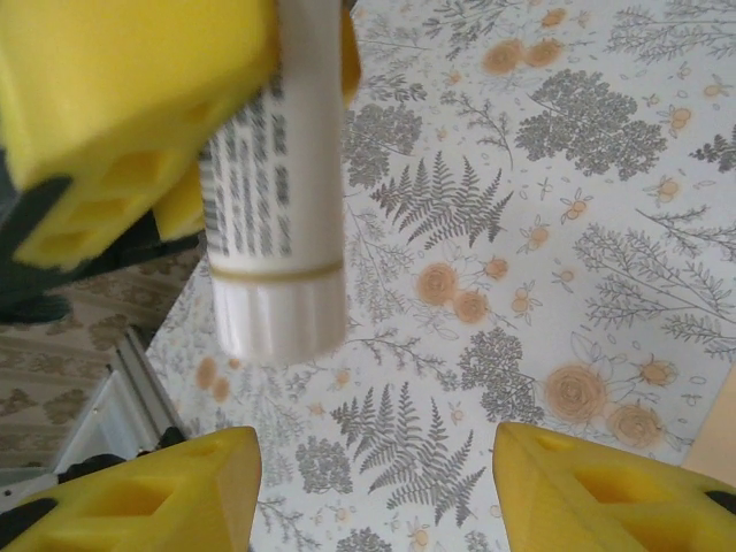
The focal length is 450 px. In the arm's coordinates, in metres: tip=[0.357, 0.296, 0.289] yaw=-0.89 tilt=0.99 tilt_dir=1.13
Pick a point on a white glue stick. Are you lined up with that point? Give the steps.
White glue stick: at (271, 186)
Where the gripper would land if lowered straight down: (598, 459)
Error right in the image ≈ 0.011 m (as if seen from straight overhead; perspective puts the point's pixel left of the landing spot)
Error up in the image ≈ 0.036 m
Image right, in the arm's axes = (cos(yaw), sin(yaw)) = (cos(-0.89), sin(-0.89)) = (0.629, -0.777)
Image up, in the arm's axes = (-sin(yaw), cos(yaw)) = (0.777, 0.629)
Move = error right × image right + error up × image up = 0.011 × (0.629, -0.777) + 0.036 × (0.777, 0.629) = (0.035, 0.014) m
Goal = tip + move = (0.357, 0.296) + (0.035, 0.014) = (0.392, 0.310) m
Distance to move = √(0.035² + 0.014²) = 0.038 m
Lined up (within 0.02 m)? 0.038 ≥ 0.02, so no
